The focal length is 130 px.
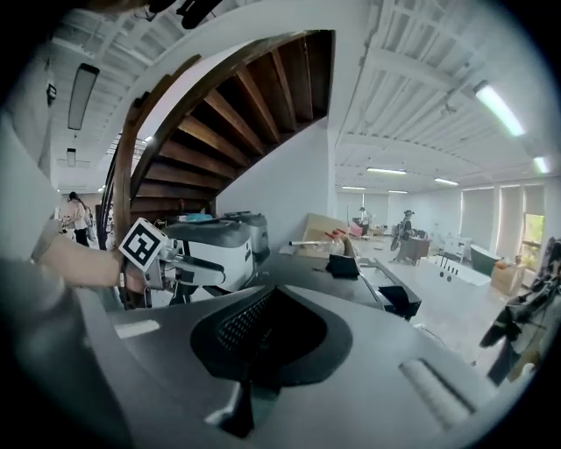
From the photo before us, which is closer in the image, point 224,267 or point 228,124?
point 224,267

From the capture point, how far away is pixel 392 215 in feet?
14.788

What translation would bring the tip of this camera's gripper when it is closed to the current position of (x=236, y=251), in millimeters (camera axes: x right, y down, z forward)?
(-243, 126, 638)

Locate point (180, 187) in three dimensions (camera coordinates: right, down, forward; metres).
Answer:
(-1.224, -0.415, 1.398)

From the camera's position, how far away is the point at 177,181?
1166 mm

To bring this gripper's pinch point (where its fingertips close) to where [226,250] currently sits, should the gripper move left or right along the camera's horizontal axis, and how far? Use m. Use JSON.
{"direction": "left", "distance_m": 0.281}

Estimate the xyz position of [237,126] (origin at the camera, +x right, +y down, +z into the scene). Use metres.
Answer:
(-0.375, -0.863, 1.041)

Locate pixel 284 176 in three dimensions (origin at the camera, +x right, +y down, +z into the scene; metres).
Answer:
(0.075, -0.598, 1.749)

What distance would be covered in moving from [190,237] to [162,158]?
0.815 m

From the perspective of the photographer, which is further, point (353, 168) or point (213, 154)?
point (353, 168)

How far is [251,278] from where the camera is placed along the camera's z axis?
23.96 inches

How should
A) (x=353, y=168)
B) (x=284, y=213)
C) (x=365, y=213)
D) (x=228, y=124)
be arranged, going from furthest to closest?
(x=365, y=213), (x=353, y=168), (x=284, y=213), (x=228, y=124)

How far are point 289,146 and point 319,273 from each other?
1635 mm

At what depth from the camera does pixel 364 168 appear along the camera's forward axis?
3.319 m

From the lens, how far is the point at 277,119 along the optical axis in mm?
1308

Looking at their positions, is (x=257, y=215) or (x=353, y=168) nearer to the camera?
(x=257, y=215)

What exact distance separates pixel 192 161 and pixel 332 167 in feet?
6.213

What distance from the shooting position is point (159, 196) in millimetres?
1152

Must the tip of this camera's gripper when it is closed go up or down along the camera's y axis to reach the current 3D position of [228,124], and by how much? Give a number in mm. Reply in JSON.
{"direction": "up", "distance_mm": 884}

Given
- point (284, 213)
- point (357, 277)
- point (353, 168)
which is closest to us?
point (357, 277)

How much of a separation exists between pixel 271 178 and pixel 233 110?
3.215 ft

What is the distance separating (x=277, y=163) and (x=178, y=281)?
5.880ft

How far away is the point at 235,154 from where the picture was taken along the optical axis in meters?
1.439

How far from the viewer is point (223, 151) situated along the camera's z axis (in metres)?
1.230

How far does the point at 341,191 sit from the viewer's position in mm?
5360

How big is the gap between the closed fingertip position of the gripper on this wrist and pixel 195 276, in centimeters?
16.4

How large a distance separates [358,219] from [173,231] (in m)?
6.307
